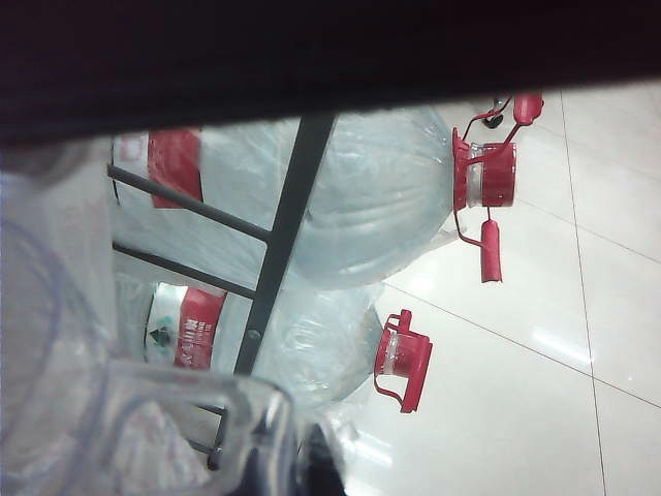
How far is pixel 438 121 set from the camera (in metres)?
0.443

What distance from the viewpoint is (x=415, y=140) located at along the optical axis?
0.422 m

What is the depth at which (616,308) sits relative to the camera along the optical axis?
51.43 inches

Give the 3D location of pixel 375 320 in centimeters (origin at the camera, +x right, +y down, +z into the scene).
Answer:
(5.4, 10.6, 69.5)

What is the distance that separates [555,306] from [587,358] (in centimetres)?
15.0

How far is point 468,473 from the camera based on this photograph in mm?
877

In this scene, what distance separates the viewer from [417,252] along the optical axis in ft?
1.539

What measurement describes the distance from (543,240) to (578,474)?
0.691 m

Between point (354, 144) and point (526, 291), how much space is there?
991mm

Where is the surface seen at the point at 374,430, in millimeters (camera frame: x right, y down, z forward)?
(66, 339, 881)

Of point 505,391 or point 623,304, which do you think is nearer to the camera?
point 505,391

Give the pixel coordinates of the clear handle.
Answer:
[196, 412]

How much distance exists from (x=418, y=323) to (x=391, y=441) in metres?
0.289

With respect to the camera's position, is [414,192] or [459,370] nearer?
[414,192]

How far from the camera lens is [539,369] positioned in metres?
1.086

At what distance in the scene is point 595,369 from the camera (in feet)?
3.721

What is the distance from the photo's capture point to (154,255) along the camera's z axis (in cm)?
50.4

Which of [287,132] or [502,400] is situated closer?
[287,132]
